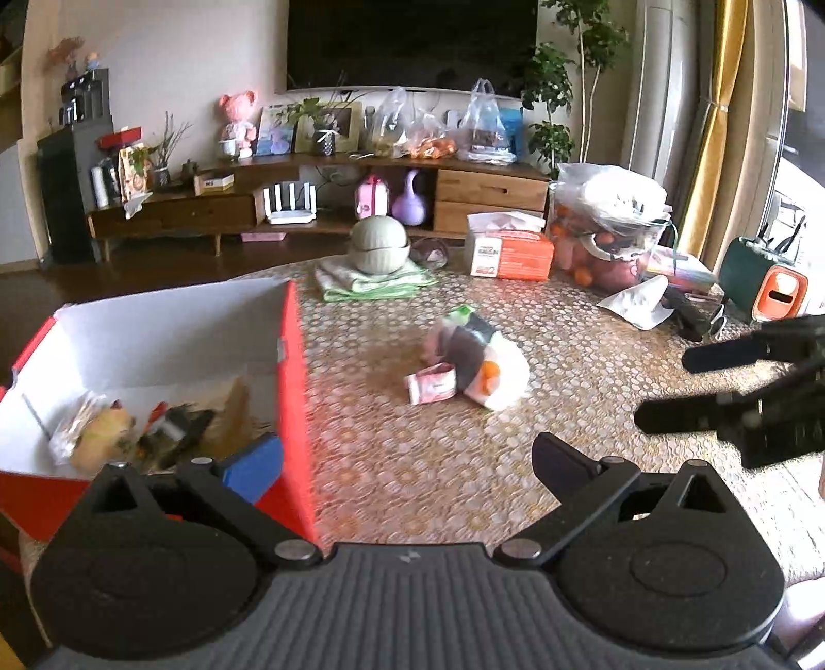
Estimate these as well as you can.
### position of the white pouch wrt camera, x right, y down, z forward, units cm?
[35.4, -5.9, 51.5]

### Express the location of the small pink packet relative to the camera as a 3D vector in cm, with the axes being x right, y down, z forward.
[2.2, 3.7, 35.0]

